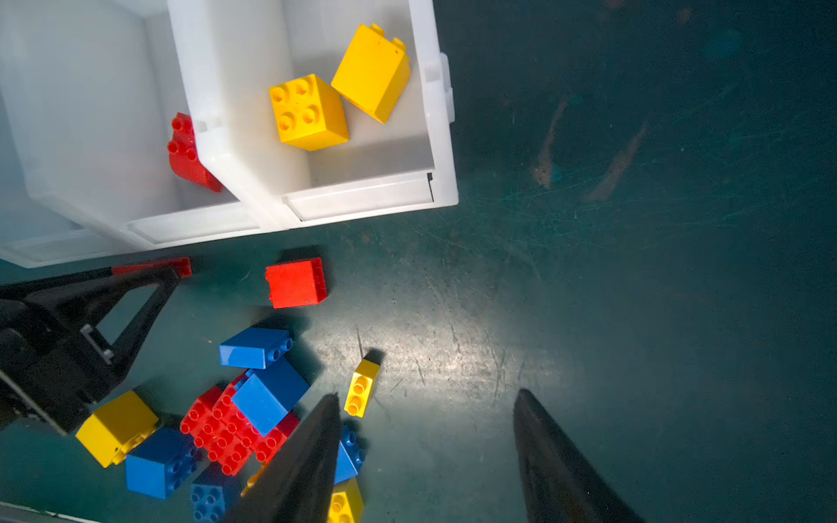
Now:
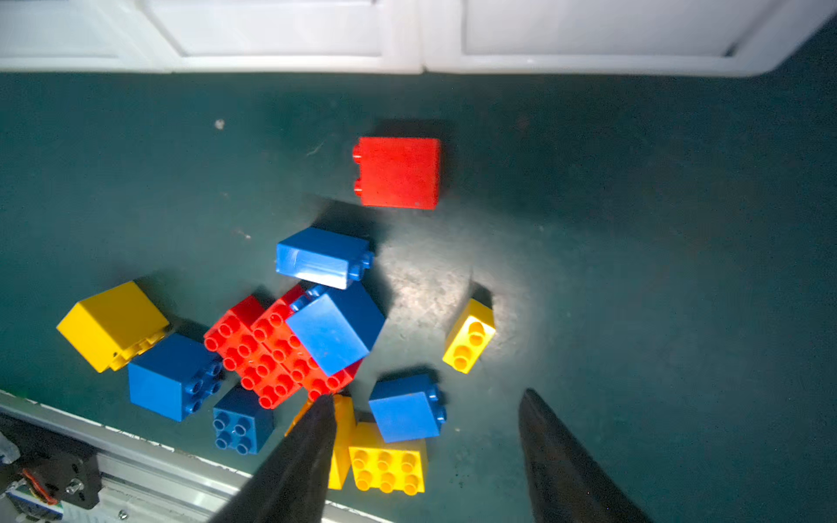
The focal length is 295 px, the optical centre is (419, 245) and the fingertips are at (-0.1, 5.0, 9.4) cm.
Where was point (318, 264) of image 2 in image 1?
[246, 355]
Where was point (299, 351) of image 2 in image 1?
[246, 422]
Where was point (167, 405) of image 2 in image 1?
[154, 486]
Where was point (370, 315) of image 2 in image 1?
[293, 385]
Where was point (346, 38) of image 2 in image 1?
[238, 223]
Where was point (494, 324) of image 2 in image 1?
[378, 375]
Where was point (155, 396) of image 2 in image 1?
[145, 480]
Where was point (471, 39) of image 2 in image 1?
[301, 214]
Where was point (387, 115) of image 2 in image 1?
[287, 247]
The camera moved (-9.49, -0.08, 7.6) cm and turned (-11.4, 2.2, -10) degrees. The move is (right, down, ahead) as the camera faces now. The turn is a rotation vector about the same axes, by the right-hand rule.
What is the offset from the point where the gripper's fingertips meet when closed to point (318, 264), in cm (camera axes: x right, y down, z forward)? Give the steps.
In image 1: (246, 355)
Lens distortion: small
With the camera's turn undone = (246, 355) rotated by (11.4, -2.2, 10) degrees = (227, 263)
Disparity in x = 227 - 318 = -91 px
Pixels from centre = 227 - 419 = -192 px
Depth = (focal length · move right - pixels from centre · move ahead) / disparity = (295 · (-9.49) - (-192) · 7.6) / (-91) = (-2799.55 - (-1459.2)) / (-91) = -1340.35 / (-91) = 14.7 cm
Right of the camera = (x - centre x) · depth / focal length = (318 - 419) · 14.7 / 295 = -5.0 cm
Down from the camera = (y - centre y) · depth / focal length = (264 - 245) · 14.7 / 295 = 0.9 cm
From the fingertips = (right, down, depth) - fingertips = (-5.0, 0.9, 14.7) - (-0.1, 5.0, 9.4) = (-4.9, -4.1, 5.3) cm
Would the fingertips close on that exact spot? no
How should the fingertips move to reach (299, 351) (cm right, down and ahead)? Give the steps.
In image 1: (246, 422)
Lens distortion: small
With the camera's turn undone = (246, 422) rotated by (11.4, -2.2, 10) degrees = (224, 323)
Disparity in x = 224 - 299 = -75 px
Pixels from centre = 224 - 419 = -195 px
Depth = (focal length · move right - pixels from centre · move ahead) / disparity = (295 · (-9.49) - (-195) · 7.6) / (-75) = (-2799.55 - (-1482)) / (-75) = -1317.55 / (-75) = 17.6 cm
Right of the camera ≈ -7.2 cm
Down from the camera ≈ 6.0 cm
From the fingertips = (right, down, depth) - fingertips = (-7.2, 6.0, 17.6) - (-0.1, 5.0, 9.4) = (-7.1, 1.0, 8.2) cm
Would the fingertips close on that exact spot? no
